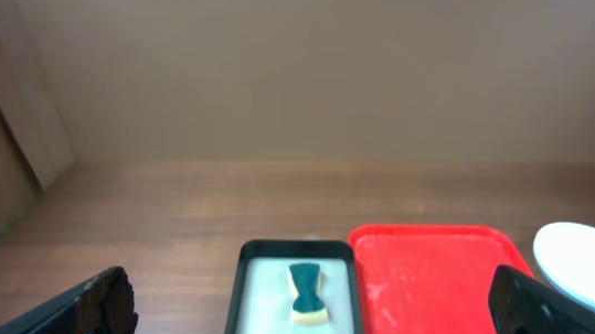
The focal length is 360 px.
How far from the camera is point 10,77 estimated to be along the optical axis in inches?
27.25

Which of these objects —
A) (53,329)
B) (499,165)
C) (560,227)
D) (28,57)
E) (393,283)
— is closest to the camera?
(53,329)

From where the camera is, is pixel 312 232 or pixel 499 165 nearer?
pixel 312 232

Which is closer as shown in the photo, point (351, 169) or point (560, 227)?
point (560, 227)

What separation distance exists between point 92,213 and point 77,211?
31 mm

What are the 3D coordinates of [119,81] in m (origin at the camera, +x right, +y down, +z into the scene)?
(-0.370, -0.180, 0.755)

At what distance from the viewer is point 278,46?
702 mm

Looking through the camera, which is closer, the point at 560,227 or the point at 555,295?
the point at 555,295

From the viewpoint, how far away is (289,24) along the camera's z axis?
2.214 feet

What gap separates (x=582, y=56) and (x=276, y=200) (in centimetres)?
68.8

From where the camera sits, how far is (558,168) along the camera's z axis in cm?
82.0

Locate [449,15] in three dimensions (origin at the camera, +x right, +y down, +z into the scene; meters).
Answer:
(0.287, -0.285, 0.653)

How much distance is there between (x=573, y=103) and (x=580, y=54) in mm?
114

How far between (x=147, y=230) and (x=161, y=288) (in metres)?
0.14

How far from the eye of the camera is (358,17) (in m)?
0.66

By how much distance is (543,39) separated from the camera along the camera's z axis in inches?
26.49

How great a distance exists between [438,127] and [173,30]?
59.6 centimetres

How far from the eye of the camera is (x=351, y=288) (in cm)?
55.5

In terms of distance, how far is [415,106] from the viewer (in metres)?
0.77

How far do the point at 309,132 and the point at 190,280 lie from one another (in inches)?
15.80

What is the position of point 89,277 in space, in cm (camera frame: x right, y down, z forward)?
(-33.9, 18.0, 60.0)

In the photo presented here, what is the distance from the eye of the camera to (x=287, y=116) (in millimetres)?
794

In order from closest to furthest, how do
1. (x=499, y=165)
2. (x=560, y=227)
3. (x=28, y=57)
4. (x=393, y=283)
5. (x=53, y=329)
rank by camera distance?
(x=53, y=329) < (x=393, y=283) < (x=560, y=227) < (x=28, y=57) < (x=499, y=165)
